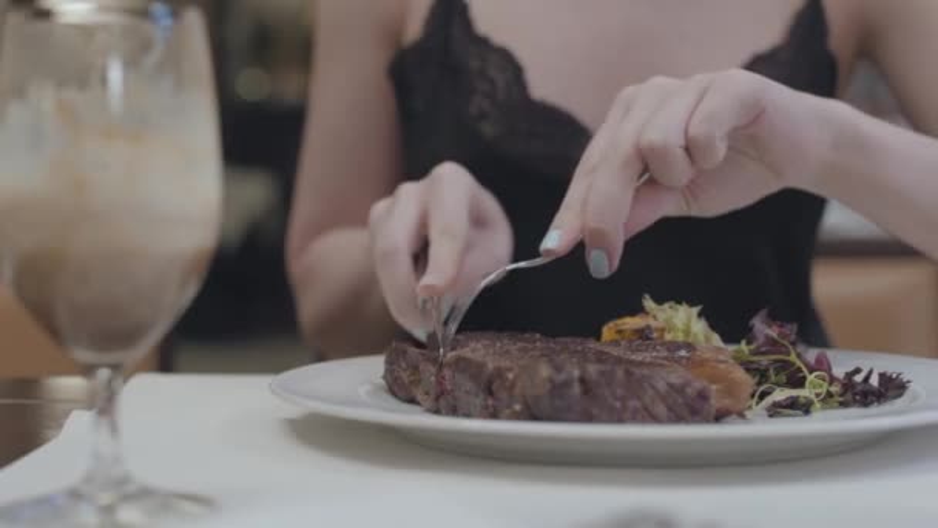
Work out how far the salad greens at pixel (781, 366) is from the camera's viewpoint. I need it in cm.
around 115.3cm
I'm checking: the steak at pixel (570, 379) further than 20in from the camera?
yes
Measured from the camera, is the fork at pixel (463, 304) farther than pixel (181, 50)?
yes
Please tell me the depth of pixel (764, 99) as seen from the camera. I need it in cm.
around 116.9cm
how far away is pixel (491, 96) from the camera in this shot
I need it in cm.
around 167.7cm
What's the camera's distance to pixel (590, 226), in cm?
around 110.6cm
